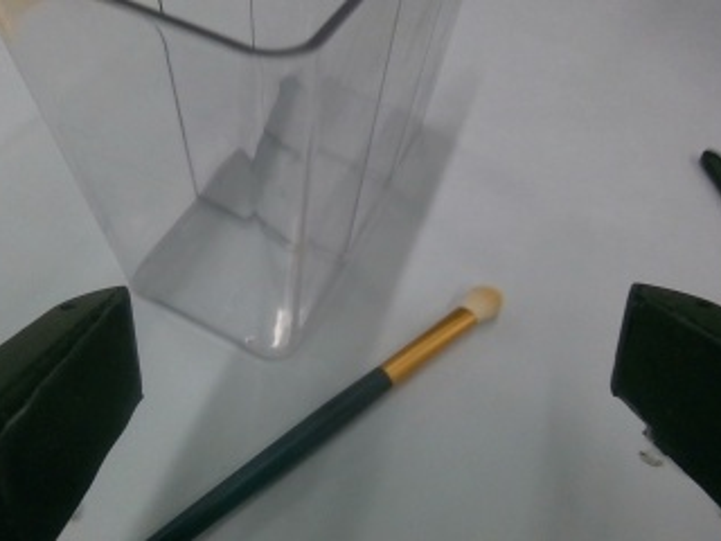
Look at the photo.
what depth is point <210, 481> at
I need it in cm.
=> The camera sees point <210, 481> at a depth of 12.3 centimetres.
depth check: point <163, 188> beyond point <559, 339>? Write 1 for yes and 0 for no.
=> 0
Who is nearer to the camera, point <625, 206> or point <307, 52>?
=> In this photo, of point <625, 206> and point <307, 52>, the one closer to the camera is point <307, 52>.
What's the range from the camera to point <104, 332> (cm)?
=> From the viewpoint of this photo, point <104, 332> is 7.0 centimetres away.
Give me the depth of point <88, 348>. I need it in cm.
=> The camera sees point <88, 348> at a depth of 6.7 centimetres.
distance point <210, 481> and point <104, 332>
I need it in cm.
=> From point <210, 481> to point <104, 332> it is 6.9 centimetres.
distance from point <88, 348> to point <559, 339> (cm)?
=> The 3D distance between point <88, 348> and point <559, 339> comes to 14.2 centimetres.
